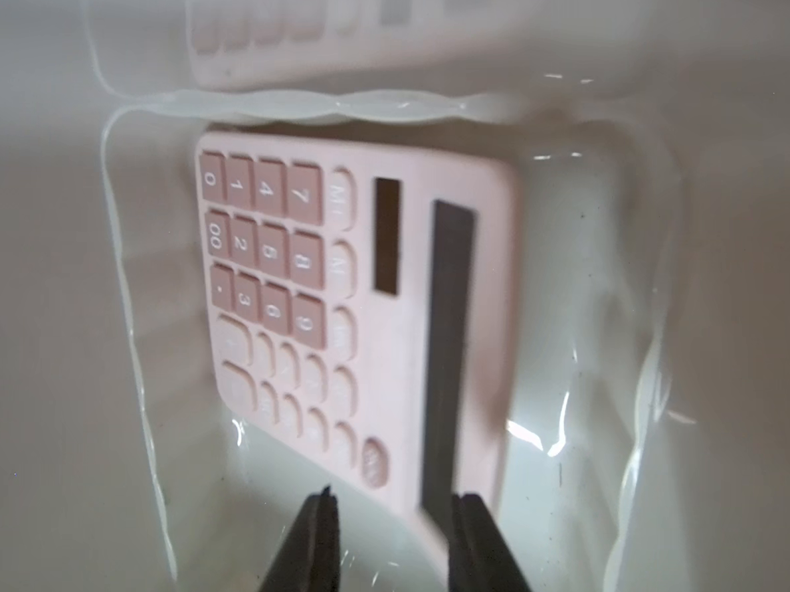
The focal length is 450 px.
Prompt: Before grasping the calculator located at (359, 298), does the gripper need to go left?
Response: yes

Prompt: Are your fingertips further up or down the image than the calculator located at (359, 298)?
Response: down

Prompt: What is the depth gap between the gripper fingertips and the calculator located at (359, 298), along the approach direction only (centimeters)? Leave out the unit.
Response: 4.8

